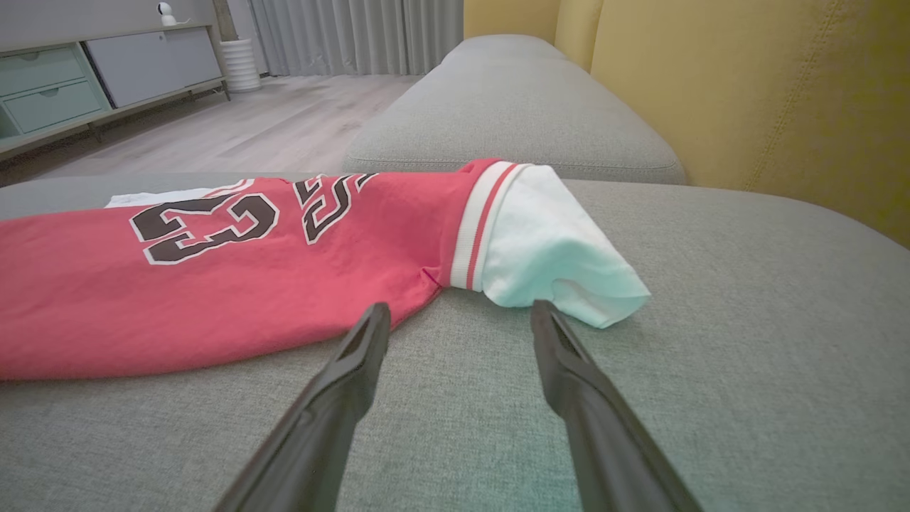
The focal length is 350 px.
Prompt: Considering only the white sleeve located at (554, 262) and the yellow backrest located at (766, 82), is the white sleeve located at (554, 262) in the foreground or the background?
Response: The foreground

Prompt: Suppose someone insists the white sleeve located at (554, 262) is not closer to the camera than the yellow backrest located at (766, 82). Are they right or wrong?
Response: Wrong

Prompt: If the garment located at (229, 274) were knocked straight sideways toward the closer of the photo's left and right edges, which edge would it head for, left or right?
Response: Left

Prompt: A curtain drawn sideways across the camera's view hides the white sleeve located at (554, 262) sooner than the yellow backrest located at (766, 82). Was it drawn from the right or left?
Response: Left

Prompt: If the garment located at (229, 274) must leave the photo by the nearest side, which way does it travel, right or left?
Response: Left

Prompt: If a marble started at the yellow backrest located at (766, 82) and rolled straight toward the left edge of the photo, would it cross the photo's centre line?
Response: Yes

